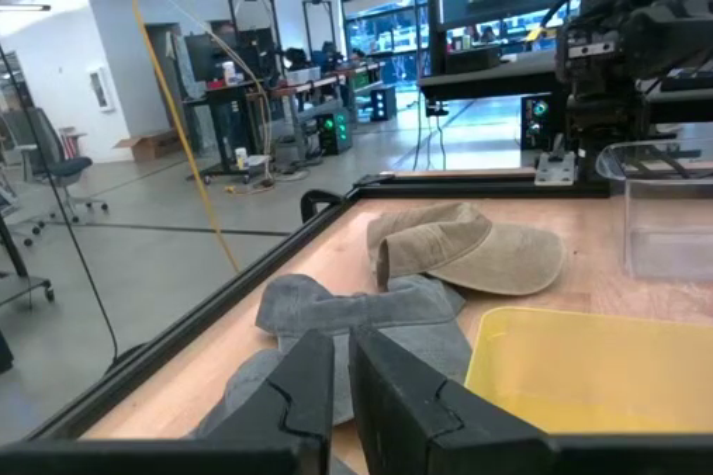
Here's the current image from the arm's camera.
Q1. From the camera's view, if the gripper moved a little leftward, would the space between it and the brim get larger or smaller?
A1. Larger.

Q2. Someone directly in front of the camera, looking back at it, wants to face the brim. Should they turn right or left?
A2. Left.

